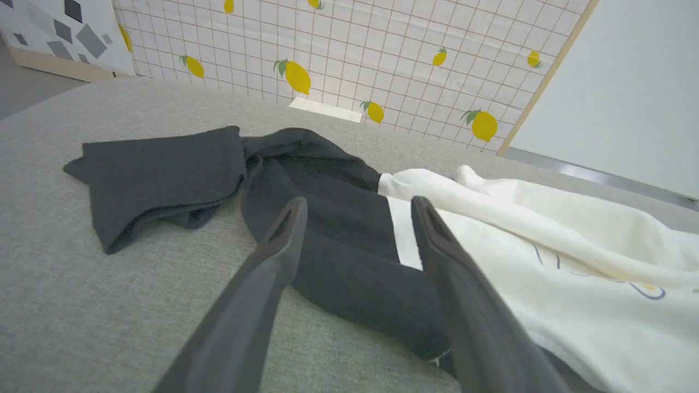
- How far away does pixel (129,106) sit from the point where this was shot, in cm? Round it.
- 30 centimetres
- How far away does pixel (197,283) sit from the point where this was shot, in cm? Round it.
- 16 centimetres
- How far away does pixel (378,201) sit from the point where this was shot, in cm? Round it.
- 22 centimetres
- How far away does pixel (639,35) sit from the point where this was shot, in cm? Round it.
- 76 centimetres
